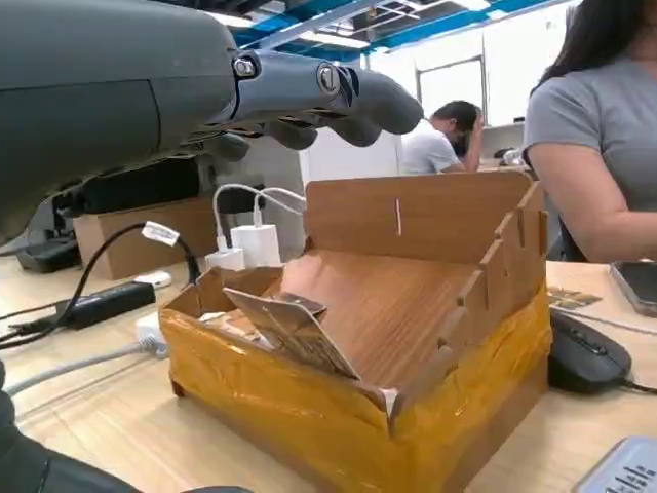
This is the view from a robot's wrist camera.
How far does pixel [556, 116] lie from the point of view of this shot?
25.2 inches
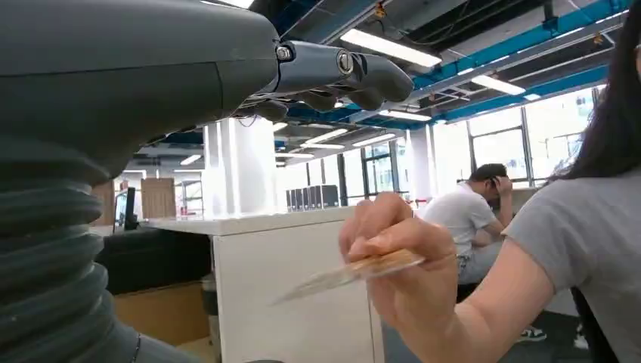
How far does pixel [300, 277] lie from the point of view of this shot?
14.3 inches
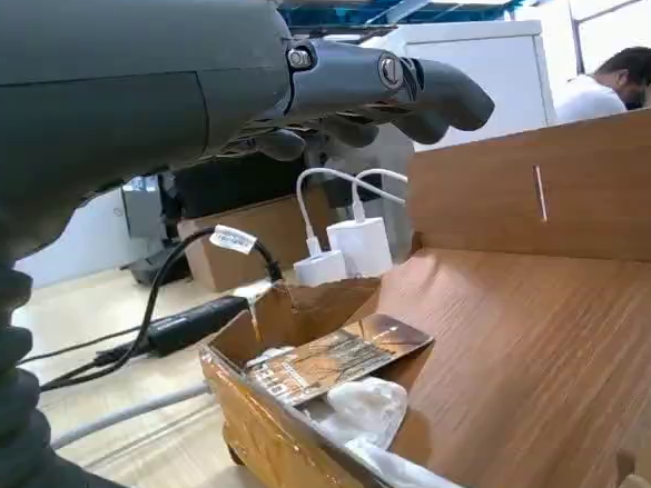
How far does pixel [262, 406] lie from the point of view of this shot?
6.9 inches
